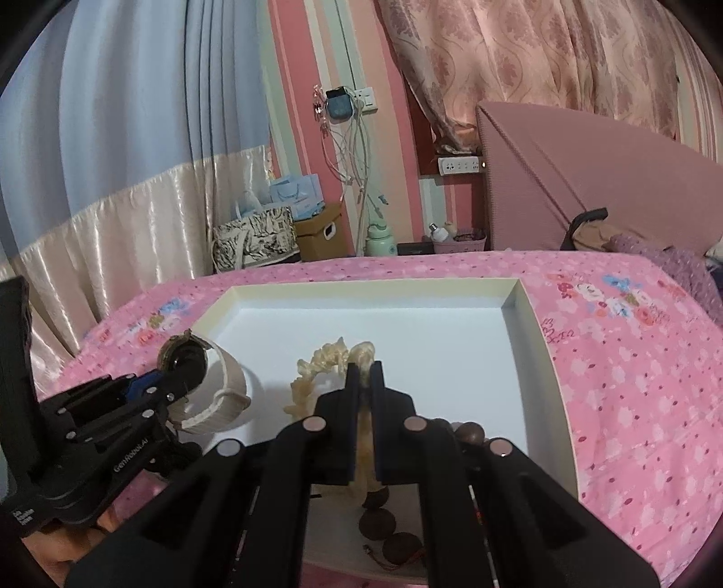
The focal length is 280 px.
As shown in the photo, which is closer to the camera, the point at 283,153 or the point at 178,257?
the point at 178,257

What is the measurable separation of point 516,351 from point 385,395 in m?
0.165

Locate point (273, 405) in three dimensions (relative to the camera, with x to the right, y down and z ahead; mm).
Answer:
(-71, 87, 205)

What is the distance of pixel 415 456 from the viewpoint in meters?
0.064

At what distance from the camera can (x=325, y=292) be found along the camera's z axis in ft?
0.978

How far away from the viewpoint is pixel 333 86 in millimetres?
790

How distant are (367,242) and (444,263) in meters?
0.733

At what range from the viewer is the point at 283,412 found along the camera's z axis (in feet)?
0.647

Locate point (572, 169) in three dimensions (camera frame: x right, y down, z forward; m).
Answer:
(0.714, -0.431, 0.673)

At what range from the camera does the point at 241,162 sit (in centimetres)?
87.8

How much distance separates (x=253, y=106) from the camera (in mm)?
834

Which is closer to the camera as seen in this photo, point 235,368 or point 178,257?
point 235,368

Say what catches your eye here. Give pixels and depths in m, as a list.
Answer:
- watch [185, 358]: 0.164 m
- cream ruffled scrunchie [323, 358]: 0.150 m

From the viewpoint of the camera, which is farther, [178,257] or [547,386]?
[178,257]

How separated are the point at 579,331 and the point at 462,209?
2.840 ft

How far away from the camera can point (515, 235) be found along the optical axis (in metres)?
0.814

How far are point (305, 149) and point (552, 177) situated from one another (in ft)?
2.942

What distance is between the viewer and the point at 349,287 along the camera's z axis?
28.9 centimetres
